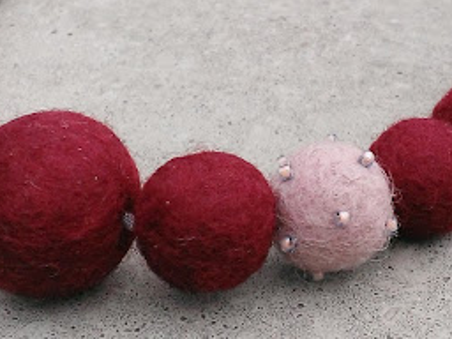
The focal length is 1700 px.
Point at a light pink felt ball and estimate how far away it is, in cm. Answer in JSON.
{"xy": [331, 207], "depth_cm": 33.0}
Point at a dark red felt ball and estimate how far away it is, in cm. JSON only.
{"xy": [46, 203], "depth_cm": 31.4}
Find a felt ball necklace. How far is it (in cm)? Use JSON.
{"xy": [212, 200], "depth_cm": 32.3}
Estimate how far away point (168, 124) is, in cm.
38.9
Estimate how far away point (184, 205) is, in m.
0.322
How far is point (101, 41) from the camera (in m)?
0.420
